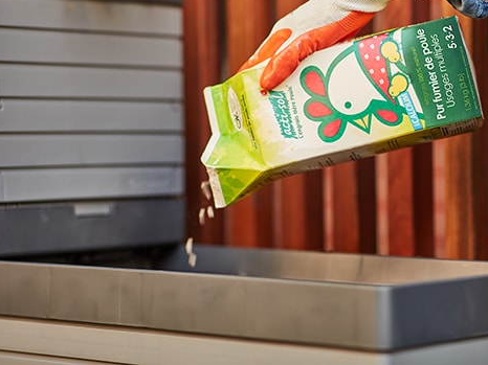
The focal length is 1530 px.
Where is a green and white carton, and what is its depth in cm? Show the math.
Position in the image: (341, 107)
Edges: (203, 153), (471, 63)
Apparent span = sqrt((471 - 203)^2 + (153 - 63)^2) = 283 px
True span: about 25.1 cm
Distance = focal length * true span / apparent span = 1530 * 25.1 / 283 = 135.7 cm
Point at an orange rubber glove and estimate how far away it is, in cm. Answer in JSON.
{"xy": [323, 21], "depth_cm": 139.1}
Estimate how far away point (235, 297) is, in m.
1.251
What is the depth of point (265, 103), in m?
1.383
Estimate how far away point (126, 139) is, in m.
1.676
